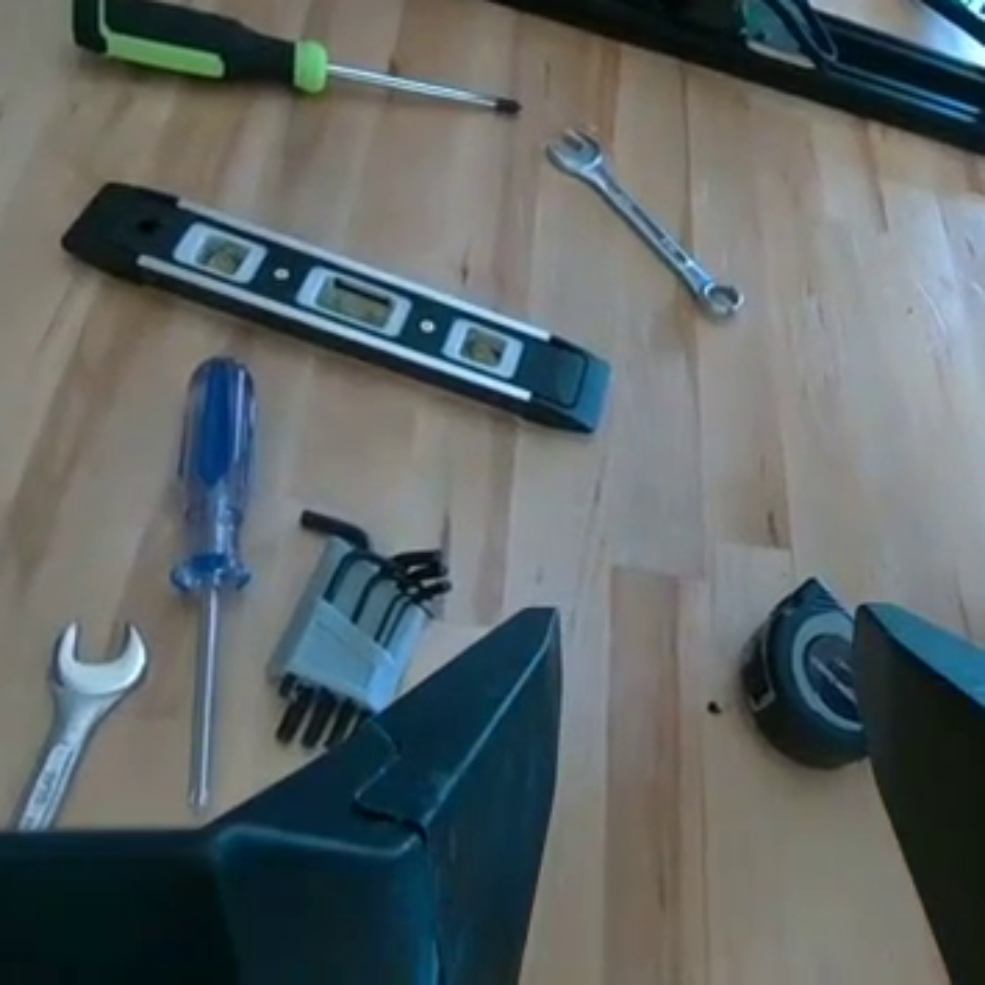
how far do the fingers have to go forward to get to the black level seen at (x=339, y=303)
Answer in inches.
11.4
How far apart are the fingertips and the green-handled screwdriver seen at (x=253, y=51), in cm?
43.6
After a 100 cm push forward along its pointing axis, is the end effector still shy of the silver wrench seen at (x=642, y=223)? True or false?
false
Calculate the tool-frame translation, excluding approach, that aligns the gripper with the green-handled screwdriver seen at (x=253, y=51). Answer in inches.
left 7.6; up 4.0
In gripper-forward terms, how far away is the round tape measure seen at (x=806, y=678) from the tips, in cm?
19.9
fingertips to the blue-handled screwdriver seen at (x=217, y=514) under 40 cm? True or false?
true
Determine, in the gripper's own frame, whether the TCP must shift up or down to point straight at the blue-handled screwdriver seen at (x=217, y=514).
down
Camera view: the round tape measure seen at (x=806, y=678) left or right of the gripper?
right
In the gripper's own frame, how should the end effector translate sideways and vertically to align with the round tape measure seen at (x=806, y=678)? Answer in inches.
right 2.2; down 5.2
